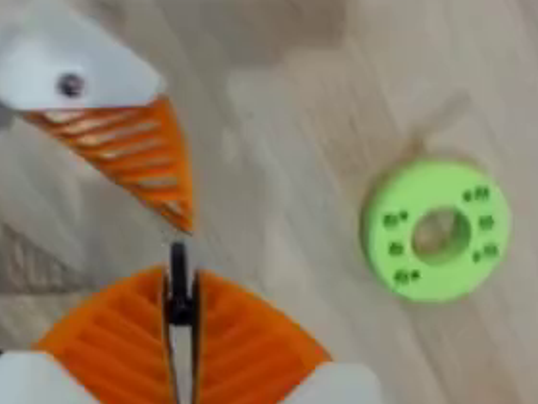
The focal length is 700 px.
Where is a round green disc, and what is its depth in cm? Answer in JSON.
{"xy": [437, 189], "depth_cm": 42.5}
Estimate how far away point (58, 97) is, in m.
0.241
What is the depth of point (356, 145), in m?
0.435
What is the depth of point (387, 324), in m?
0.476
